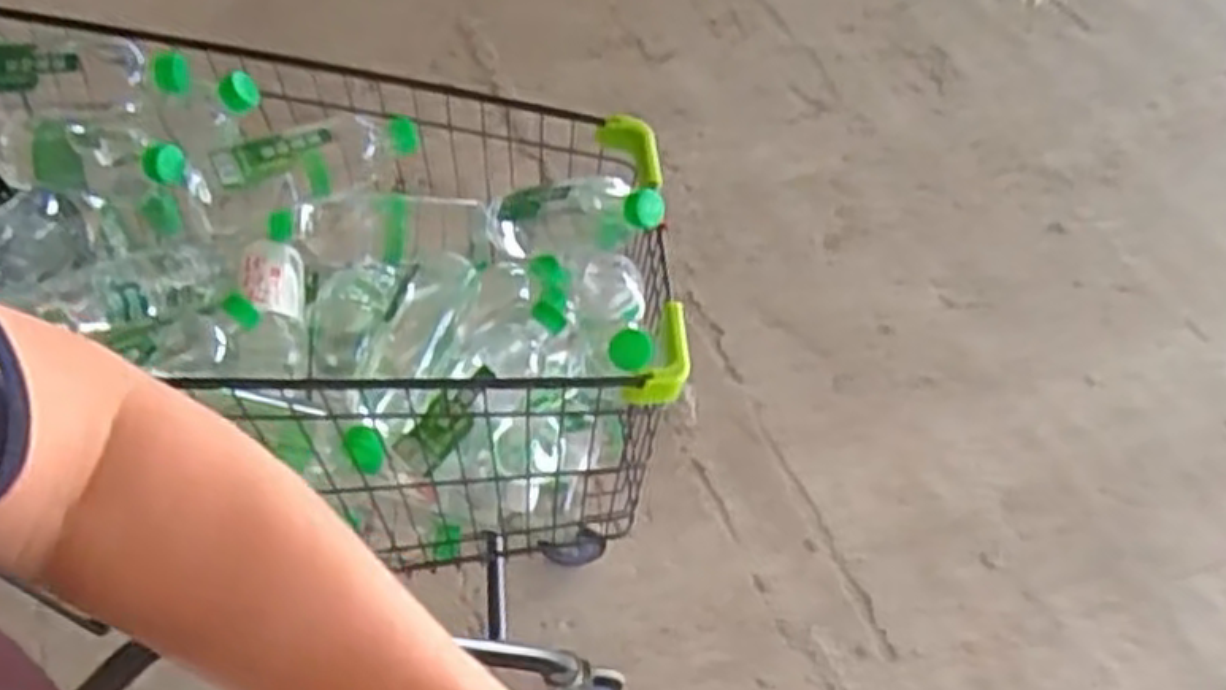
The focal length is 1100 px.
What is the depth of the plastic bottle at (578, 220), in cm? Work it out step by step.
Opposite edges: (492, 222), (665, 210)
Real size: about 15.5 cm
Apparent size = sqrt((665 - 492)^2 + (222 - 210)^2) = 173 px
Depth = focal length * real size / apparent size = 1100 * 15.5 / 173 = 98.6 cm
